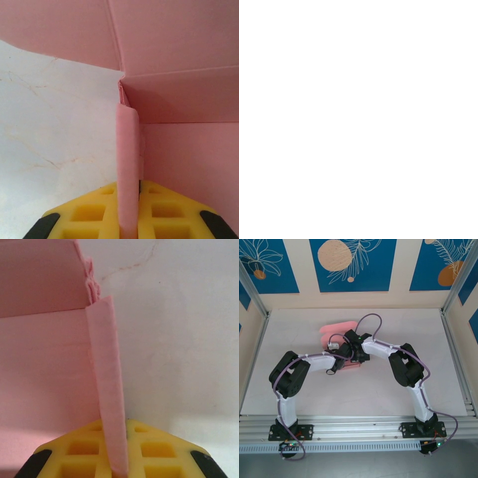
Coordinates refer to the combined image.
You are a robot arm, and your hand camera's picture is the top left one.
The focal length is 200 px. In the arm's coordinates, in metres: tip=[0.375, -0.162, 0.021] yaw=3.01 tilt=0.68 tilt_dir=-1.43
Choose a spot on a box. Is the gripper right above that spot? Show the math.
Box: pixel (128, 149)
Going straight down, the gripper lands at: (133, 189)
Offset right in the picture ~ 0.008 m, ignoring height (the point only appears left of the landing spot because of the viewpoint)
Offset up in the picture ~ 0.018 m
Picture right, in the arm's axes = (cos(yaw), sin(yaw)) = (cos(3.01), sin(3.01)) = (-0.991, 0.131)
Picture up, in the arm's axes = (-sin(yaw), cos(yaw)) = (-0.131, -0.991)
Move = offset right * picture right + offset up * picture up = 0.008 * (-0.991, 0.131) + 0.018 * (-0.131, -0.991) = (-0.010, -0.017) m
Goal = tip + move = (0.375, -0.162) + (-0.010, -0.017) = (0.365, -0.179) m
Distance to move = sqrt((-0.010)**2 + (-0.017)**2) = 0.01972 m
Lined up (within 0.02 m)? 0.01972 < 0.02, so yes
